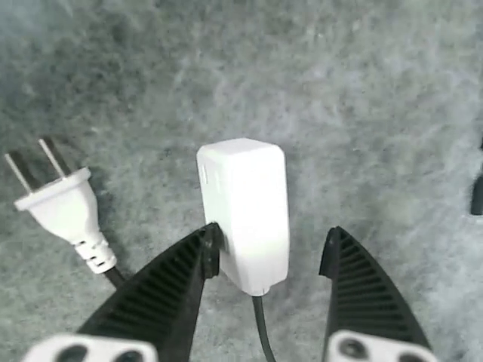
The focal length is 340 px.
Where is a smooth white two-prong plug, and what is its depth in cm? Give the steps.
Location: (63, 205)
Edges: (44, 228), (90, 173)
Span in the image = sqrt((90 - 44)**2 + (228 - 173)**2) = 72 px
True span ~ 2.4 cm
Distance from the camera = focal length * true span / span in the image = 340 * 2.4 / 72 = 11.3 cm
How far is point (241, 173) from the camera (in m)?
0.106
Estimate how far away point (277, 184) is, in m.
0.114
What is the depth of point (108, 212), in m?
0.131
